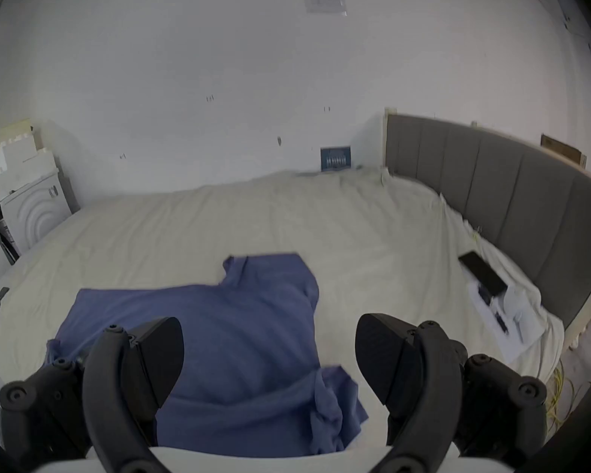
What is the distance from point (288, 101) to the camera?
969 millimetres

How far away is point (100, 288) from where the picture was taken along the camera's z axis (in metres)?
0.410

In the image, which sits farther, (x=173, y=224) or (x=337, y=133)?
(x=337, y=133)

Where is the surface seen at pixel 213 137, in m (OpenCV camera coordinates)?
(-0.439, -0.539, 1.016)

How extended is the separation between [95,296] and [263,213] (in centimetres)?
59.4

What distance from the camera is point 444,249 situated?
47.8 cm

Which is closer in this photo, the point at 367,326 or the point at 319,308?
the point at 367,326

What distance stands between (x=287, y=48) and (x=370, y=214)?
0.932 meters

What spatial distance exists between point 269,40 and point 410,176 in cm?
96.7

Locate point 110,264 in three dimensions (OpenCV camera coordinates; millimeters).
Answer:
(-566, 101, 492)

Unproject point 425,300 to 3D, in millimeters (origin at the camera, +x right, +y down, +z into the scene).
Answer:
(269, 134, 381)

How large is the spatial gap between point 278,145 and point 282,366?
1.059 m

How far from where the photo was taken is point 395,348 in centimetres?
7.5

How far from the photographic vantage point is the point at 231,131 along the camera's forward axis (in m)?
1.016

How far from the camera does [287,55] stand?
2.720ft

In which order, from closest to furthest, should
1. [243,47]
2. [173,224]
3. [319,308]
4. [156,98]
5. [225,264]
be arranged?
[319,308]
[225,264]
[173,224]
[243,47]
[156,98]

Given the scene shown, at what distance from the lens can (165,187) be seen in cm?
112.3

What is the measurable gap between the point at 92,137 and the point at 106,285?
119.0 centimetres

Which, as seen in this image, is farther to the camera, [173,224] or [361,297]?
[173,224]

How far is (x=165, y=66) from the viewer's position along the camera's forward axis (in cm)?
74.6

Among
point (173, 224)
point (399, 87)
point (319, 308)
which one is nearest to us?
point (319, 308)

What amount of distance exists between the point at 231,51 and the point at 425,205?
1.141 meters

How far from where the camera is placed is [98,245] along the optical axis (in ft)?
1.890
